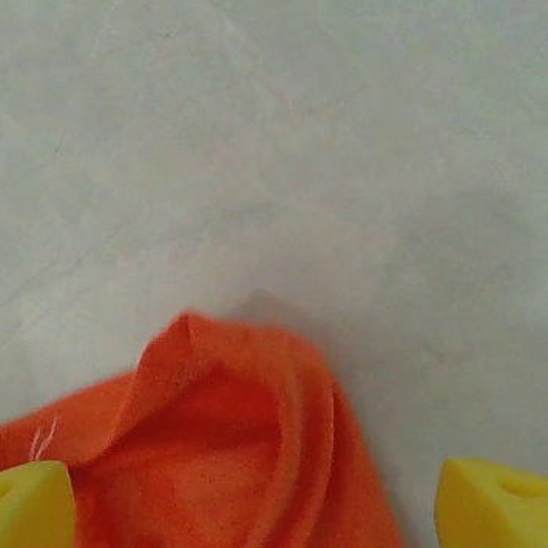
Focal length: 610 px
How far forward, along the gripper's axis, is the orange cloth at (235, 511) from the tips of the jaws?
Approximately 3.9 cm
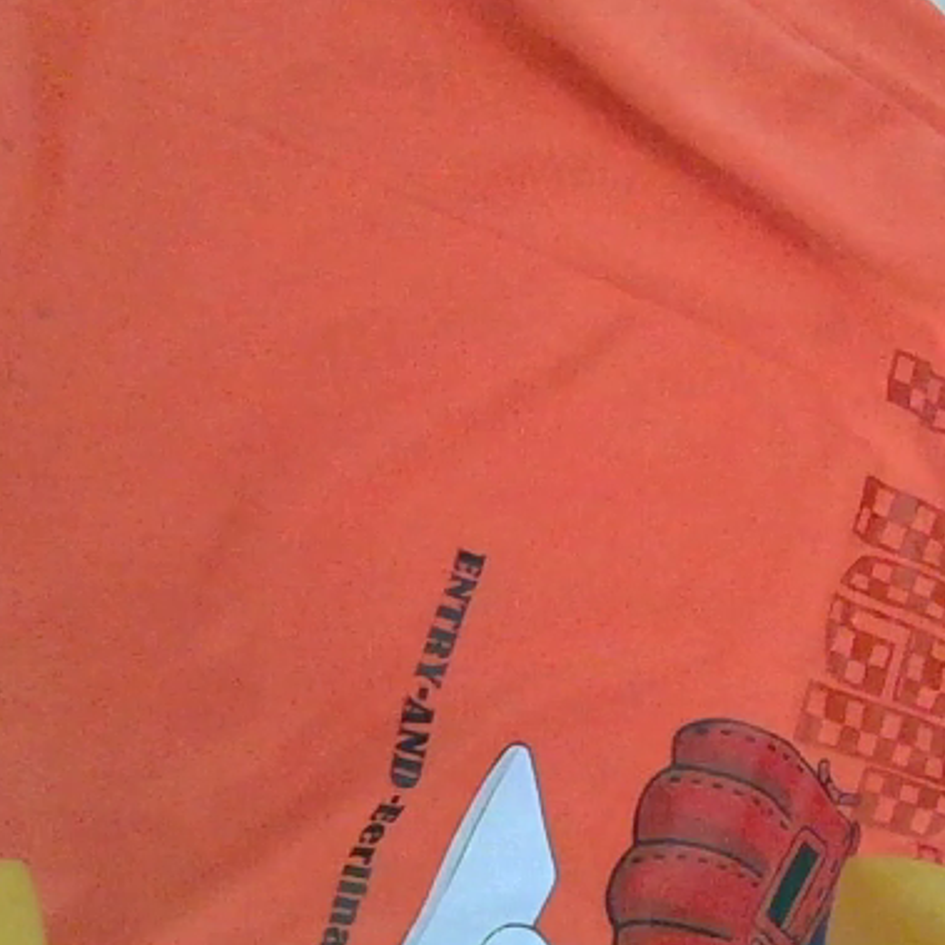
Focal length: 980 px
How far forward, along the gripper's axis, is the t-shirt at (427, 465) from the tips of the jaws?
Approximately 10.7 cm
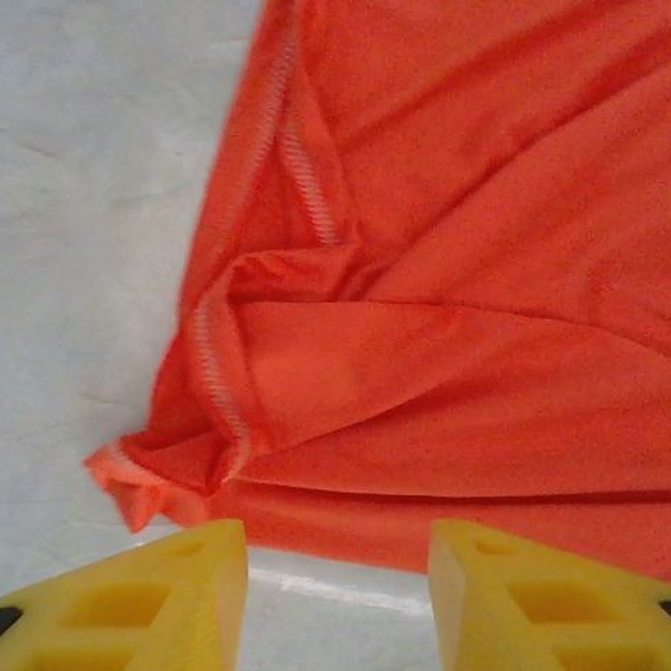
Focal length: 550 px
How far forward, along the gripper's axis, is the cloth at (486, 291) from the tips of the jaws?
Approximately 14.3 cm
